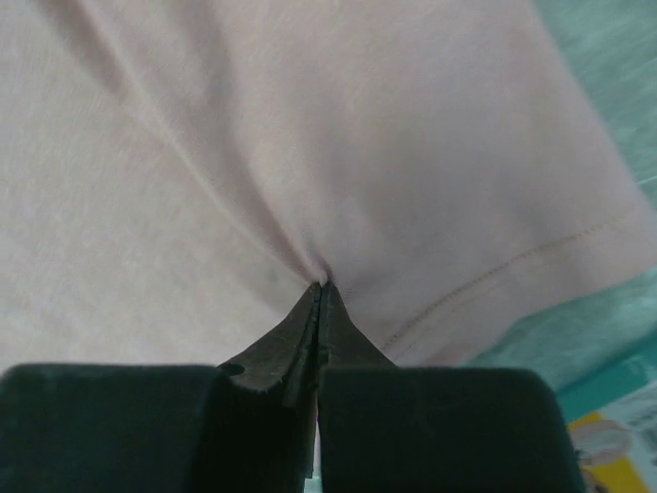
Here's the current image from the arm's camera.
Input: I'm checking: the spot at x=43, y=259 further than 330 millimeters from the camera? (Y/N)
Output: N.
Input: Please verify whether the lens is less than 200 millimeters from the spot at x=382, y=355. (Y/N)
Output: Y.
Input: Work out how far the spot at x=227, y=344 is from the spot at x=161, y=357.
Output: Around 28 millimeters.
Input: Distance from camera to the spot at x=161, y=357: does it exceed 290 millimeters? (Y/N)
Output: N.
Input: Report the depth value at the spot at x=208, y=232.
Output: Around 136 millimeters.
